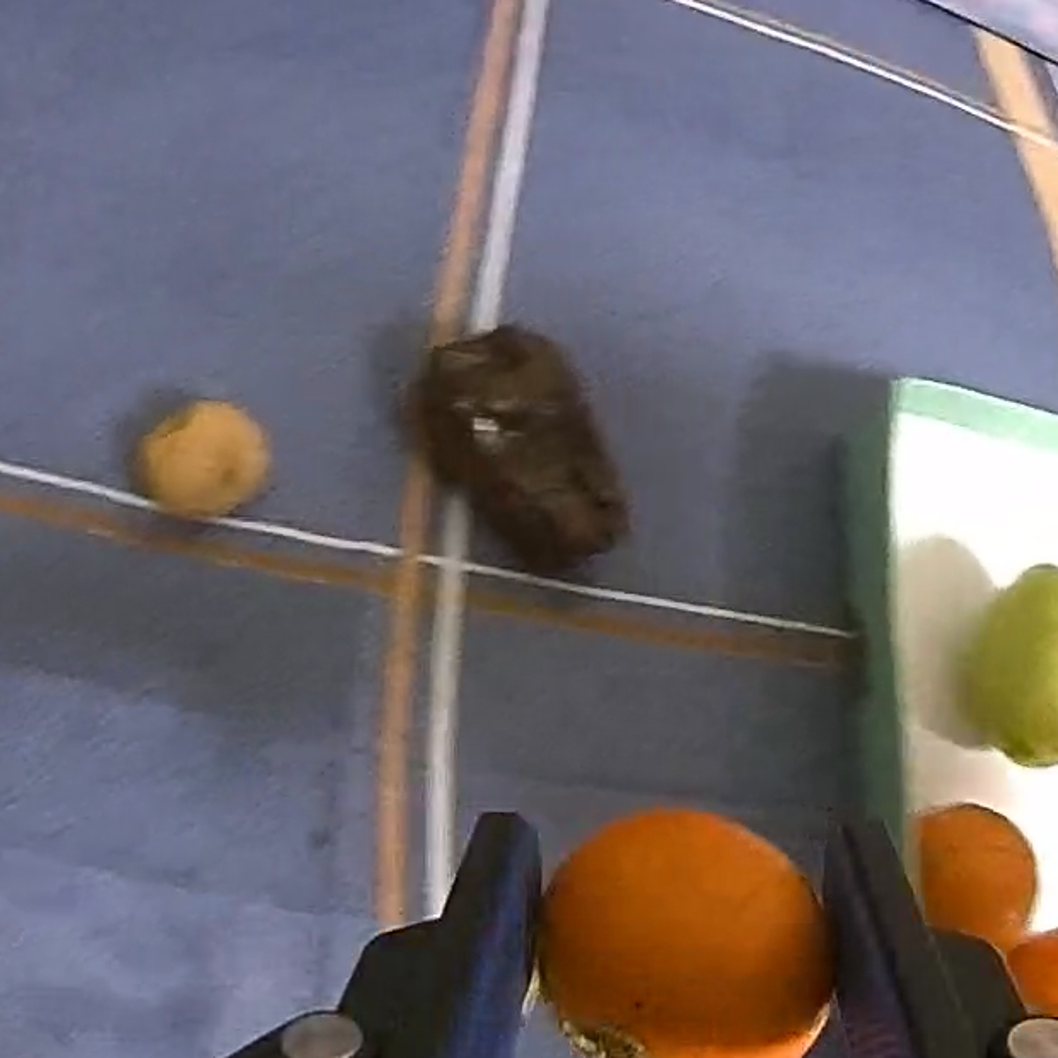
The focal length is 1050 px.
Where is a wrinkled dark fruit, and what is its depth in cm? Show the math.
Position in the image: (504, 424)
Edges: (468, 338), (566, 570)
Apparent span = √((566 - 468)² + (570 - 338)²) = 252 px
Physical span ≈ 5.5 cm
Depth = focal length × physical span / apparent span = 1050 × 5.5 / 252 = 22.9 cm
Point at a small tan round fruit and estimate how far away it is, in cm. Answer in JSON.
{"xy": [202, 463], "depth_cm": 19.5}
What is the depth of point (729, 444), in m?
0.266
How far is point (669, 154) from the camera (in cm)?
29.6
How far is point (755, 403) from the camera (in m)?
0.274
